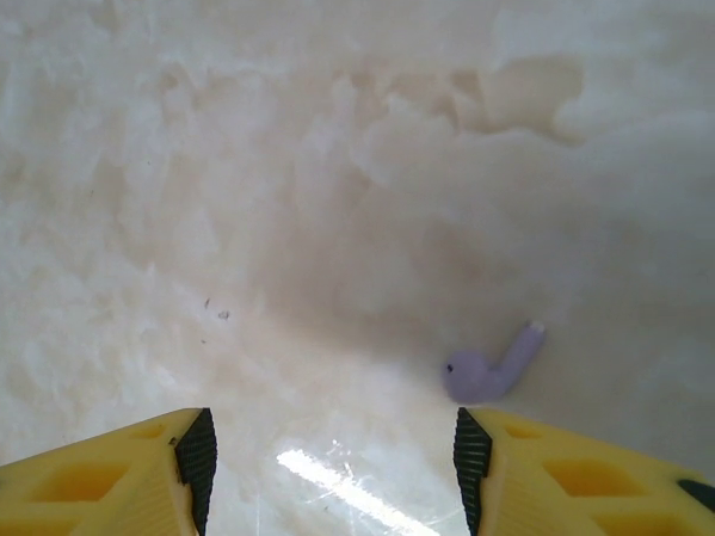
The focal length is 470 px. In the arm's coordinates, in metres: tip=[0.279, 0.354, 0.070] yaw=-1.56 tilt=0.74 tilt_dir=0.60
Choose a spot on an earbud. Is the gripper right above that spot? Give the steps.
Earbud: pixel (472, 381)
Going straight down, the gripper lands at: (422, 392)
Offset right in the image ≈ 0.015 m
Offset up in the image ≈ 0.004 m
Image right, in the arm's axes = (cos(yaw), sin(yaw)) = (cos(-1.56), sin(-1.56)) = (0.011, -1.000)
Image up, in the arm's axes = (-sin(yaw), cos(yaw)) = (1.000, 0.011)
Move = offset right * image right + offset up * image up = 0.015 * (0.011, -1.000) + 0.004 * (1.000, 0.011) = (0.004, -0.015) m
Goal = tip + move = (0.279, 0.354) + (0.004, -0.015) = (0.283, 0.339) m
Length of the move = sqrt(0.004^2 + (-0.015)^2) = 0.016 m
Lined up (within 0.02 m)? 0.016 < 0.02, so yes
